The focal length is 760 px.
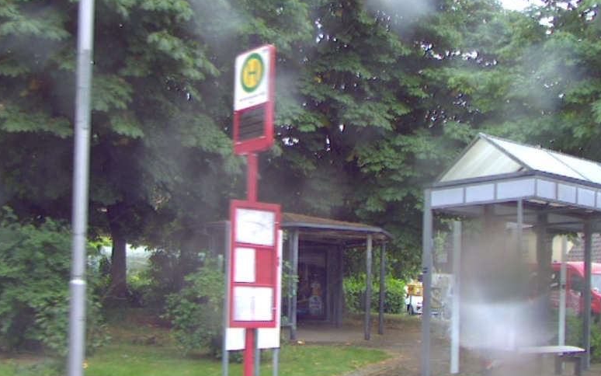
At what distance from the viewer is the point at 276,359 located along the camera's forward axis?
1144cm

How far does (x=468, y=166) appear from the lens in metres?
11.1

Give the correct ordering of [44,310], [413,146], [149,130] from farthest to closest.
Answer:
[413,146], [149,130], [44,310]

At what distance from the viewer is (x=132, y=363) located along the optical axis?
9.74 metres

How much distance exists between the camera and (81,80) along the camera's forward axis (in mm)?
6353

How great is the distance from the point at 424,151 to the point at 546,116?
6.21 metres

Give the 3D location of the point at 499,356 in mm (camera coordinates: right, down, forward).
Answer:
(2767, 2286, 11001)

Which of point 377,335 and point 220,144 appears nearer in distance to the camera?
point 220,144

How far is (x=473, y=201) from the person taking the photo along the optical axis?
11710 millimetres

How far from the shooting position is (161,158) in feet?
65.9

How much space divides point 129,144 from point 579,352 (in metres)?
9.64

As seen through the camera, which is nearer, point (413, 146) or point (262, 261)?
point (262, 261)

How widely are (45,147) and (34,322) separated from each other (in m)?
5.75

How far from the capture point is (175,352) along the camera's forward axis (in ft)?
37.4

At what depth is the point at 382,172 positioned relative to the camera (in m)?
21.6

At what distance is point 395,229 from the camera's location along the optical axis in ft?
69.4

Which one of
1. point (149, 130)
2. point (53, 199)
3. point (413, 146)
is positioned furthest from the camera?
point (413, 146)

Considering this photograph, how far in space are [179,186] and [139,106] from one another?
9.98 meters

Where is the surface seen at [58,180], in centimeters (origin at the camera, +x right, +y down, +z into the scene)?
(-417, -14, 1286)

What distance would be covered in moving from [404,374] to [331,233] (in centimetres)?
1104

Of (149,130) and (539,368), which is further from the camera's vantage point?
(149,130)

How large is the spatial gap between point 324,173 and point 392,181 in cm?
200

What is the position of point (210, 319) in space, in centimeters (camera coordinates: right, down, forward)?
(-141, 195, 1168)
